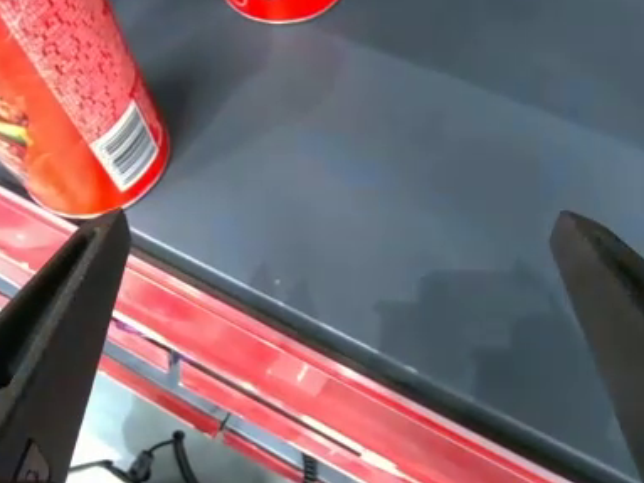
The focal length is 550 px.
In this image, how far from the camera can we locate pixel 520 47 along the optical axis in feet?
0.891

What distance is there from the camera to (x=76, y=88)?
170 mm

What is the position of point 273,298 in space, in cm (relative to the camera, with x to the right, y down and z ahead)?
(-1.9, 2.2, 21.5)

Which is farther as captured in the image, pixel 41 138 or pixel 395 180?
pixel 395 180

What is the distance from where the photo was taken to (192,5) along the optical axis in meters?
0.285

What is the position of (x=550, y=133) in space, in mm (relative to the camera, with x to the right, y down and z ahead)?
(100, -47, 250)

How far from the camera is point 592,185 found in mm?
238

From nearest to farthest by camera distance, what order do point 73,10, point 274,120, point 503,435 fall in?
point 73,10, point 503,435, point 274,120

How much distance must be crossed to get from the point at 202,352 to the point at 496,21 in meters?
0.212

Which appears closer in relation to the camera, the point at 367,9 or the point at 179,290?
the point at 179,290

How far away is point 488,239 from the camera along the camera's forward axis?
22.6 centimetres

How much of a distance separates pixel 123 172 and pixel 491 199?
0.489 feet

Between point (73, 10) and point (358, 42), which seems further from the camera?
point (358, 42)

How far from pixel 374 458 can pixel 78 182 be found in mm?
152

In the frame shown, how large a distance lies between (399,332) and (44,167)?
0.141 meters

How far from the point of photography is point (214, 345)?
0.218 m

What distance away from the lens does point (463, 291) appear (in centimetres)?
21.6

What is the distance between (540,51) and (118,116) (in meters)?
0.197

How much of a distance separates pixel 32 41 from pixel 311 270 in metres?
0.123

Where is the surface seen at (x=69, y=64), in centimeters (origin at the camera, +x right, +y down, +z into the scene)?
(-7.5, -5.2, 16.2)

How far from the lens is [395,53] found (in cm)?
27.0

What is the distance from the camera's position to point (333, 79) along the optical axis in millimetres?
263

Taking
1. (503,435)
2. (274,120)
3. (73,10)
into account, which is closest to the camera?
(73,10)
